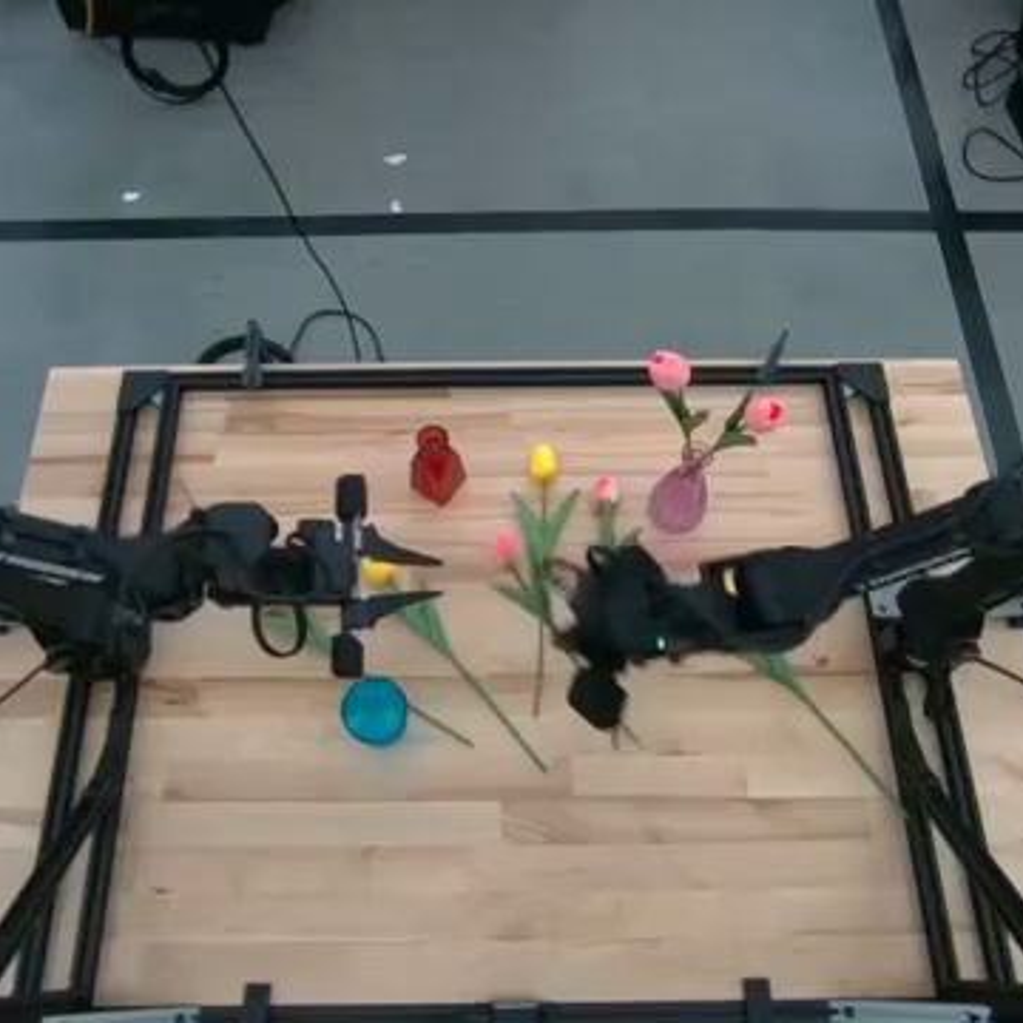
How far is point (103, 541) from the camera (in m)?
0.784
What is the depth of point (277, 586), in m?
0.823
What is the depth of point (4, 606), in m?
0.828
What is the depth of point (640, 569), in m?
0.904
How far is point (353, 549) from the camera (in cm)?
85.7
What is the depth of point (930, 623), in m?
0.888
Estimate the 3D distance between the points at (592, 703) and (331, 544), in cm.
27.4
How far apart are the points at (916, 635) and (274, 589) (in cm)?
63.6
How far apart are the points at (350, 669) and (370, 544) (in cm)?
11.5
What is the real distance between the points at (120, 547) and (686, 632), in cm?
49.4
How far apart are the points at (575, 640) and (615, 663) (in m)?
0.058
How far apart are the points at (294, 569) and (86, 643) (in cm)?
24.7
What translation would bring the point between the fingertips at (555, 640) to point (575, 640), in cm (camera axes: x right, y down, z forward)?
1.7, -0.6, -4.2
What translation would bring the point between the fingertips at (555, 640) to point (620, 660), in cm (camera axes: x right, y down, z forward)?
5.7, 0.8, -7.9
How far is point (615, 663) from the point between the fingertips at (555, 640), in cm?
10.1
